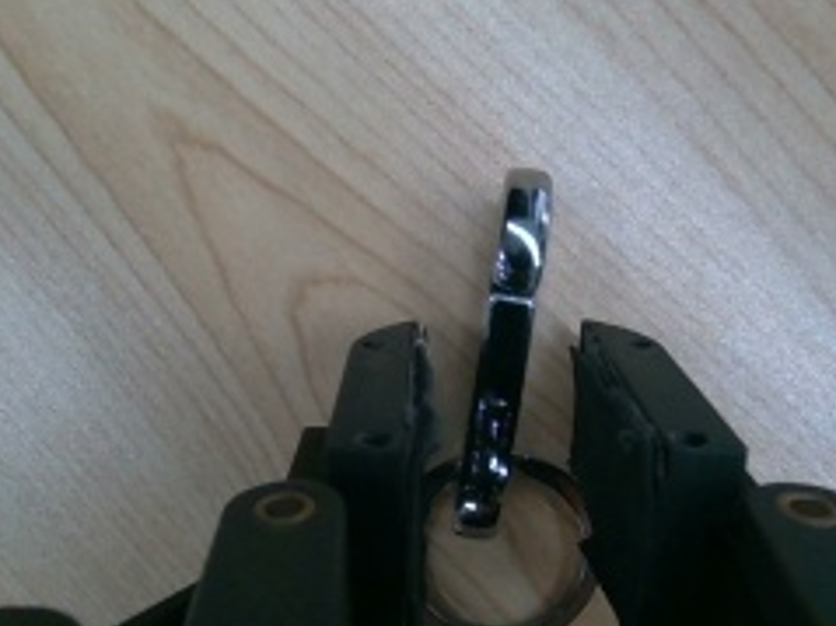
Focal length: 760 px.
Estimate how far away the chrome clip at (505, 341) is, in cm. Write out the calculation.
True size ≈ 4.4 cm
Opposite edges: (474, 531), (534, 172)
Size in the image = √((534 − 474)² + (531 − 172)²) = 364 px
Distance from the camera = focal length × true size ÷ size in the image = 760 × 4.4 ÷ 364 = 9.2 cm
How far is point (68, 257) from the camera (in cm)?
11.2
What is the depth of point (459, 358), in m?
0.112
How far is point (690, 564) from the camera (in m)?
0.073
